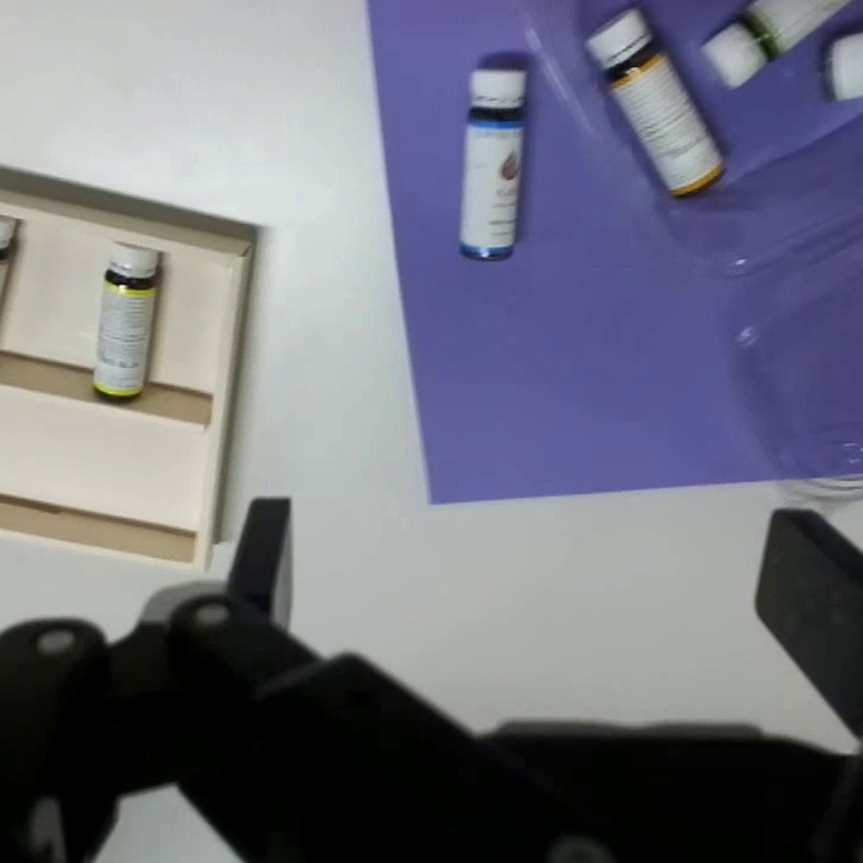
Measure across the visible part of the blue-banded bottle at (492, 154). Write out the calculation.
True size ≈ 8.2 cm
Edges: (487, 257), (498, 59)
Apparent size = √((498 − 487)² + (257 − 59)²) = 198 px
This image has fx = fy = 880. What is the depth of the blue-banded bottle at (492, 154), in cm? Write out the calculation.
Depth = focal length × true size ÷ apparent size = 880 × 8.2 ÷ 198 = 36.4 cm
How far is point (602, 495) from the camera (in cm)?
47.0
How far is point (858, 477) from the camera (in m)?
0.453
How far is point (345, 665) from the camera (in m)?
0.098
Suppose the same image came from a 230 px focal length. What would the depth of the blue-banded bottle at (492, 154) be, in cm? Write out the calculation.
Depth = focal length × true size ÷ apparent size = 230 × 8.2 ÷ 198 = 9.5 cm
